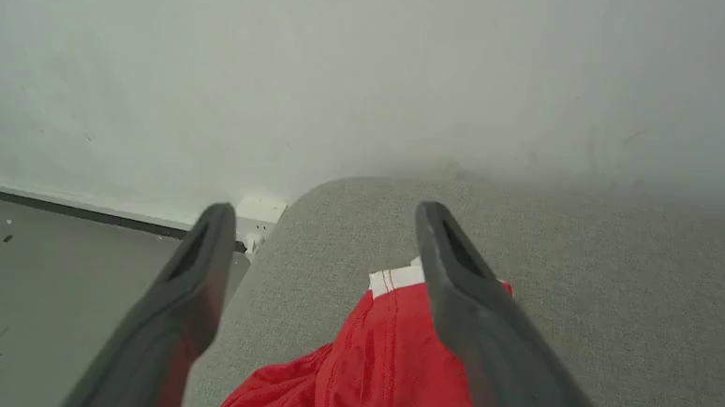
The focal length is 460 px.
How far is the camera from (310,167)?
706 millimetres

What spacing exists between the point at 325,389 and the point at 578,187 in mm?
423

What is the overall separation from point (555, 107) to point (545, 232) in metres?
0.164

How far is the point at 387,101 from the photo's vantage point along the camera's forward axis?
570 mm

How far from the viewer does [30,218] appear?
3.675 feet

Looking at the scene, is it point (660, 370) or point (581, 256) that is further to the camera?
point (581, 256)

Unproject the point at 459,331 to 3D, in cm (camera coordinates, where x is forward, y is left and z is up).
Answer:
(8.5, -1.7, -2.2)

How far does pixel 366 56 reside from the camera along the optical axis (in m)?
0.531

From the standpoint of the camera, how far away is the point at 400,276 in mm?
341

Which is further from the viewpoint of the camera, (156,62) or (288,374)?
(156,62)

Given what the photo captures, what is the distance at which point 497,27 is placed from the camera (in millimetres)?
457

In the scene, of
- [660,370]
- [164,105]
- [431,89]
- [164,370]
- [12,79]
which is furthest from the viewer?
[12,79]

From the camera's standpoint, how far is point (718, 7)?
384 mm

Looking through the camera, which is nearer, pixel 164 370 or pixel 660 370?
pixel 164 370

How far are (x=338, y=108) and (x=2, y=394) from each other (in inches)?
30.52

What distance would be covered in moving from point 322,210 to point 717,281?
1.105ft

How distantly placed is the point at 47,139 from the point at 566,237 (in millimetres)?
961

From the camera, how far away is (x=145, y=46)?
0.629 metres

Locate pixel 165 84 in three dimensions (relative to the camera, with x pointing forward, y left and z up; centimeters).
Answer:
(67.3, 29.7, 17.8)

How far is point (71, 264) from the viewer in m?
0.997

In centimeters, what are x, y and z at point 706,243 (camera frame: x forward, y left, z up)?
(38.8, -27.8, -3.2)

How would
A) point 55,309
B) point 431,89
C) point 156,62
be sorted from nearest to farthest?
point 431,89 < point 156,62 < point 55,309

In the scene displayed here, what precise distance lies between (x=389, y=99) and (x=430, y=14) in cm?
12.5
